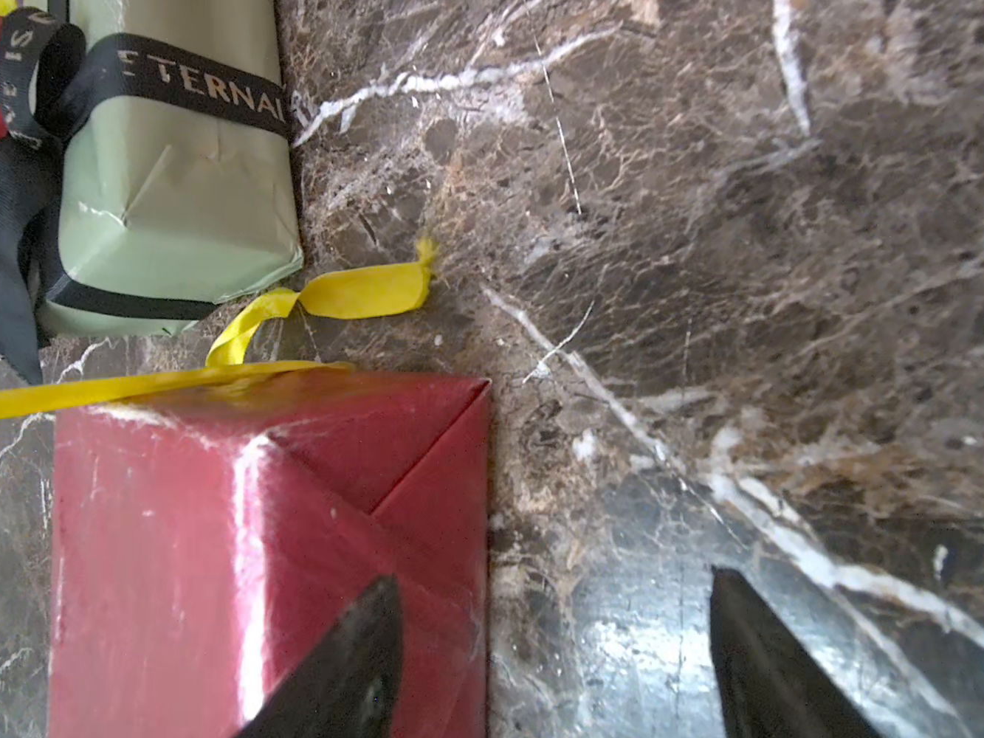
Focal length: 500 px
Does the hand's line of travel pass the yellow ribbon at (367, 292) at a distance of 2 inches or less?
No
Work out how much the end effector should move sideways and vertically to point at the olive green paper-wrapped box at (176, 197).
5.6 inches left, 1.7 inches up
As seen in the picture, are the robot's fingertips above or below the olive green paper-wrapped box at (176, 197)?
Below
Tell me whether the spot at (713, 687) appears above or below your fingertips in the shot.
Below
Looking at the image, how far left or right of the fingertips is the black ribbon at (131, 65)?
6.2 inches left
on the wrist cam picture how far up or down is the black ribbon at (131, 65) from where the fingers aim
3.3 inches up
